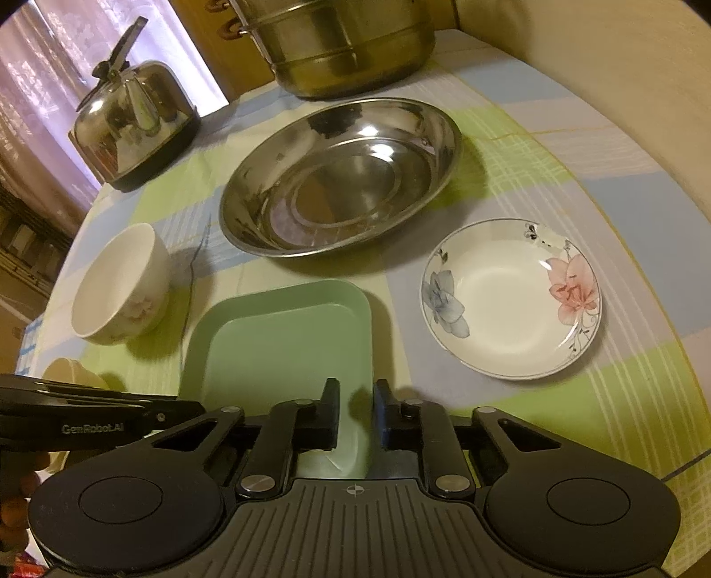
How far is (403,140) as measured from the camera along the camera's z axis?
27.2 centimetres

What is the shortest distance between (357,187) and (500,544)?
0.846 feet

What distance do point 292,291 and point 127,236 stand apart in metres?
0.20

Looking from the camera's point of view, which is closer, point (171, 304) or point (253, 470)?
point (253, 470)

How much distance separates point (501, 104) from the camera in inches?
11.11

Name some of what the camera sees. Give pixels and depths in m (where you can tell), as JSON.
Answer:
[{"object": "steel basin", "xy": [342, 174], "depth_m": 0.274}, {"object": "cream ribbed bowl", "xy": [71, 378]}, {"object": "small flowered dish", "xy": [510, 298], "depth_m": 0.177}, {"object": "beige wall", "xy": [622, 89]}, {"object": "white bowl", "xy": [119, 284], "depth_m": 0.279}, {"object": "green square plate", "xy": [284, 342], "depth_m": 0.210}]

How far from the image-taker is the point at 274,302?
22.5 cm

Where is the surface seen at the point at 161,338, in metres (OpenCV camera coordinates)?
(-0.168, 0.027, 0.260)

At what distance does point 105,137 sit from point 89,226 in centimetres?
18.7

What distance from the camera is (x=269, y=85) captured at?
0.52 meters

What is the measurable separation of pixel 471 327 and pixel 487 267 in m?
0.04

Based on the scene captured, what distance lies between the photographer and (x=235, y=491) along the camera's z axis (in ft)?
0.18

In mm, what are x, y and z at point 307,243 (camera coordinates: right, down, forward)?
(-32, -48, 241)

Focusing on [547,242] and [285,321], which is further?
[285,321]

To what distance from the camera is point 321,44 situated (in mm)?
306

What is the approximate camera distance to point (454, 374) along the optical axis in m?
0.17

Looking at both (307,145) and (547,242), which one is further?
(307,145)

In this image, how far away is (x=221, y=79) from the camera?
0.52 metres
